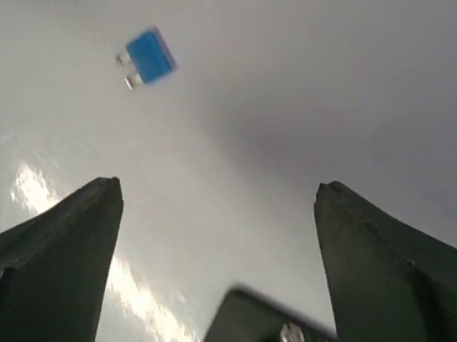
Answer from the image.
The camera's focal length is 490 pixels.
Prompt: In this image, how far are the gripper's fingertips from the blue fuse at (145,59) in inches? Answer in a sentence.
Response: That's about 2.9 in.

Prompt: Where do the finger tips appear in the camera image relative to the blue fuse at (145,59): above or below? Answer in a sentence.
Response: The finger tips appear below the blue fuse at (145,59) in the camera image.

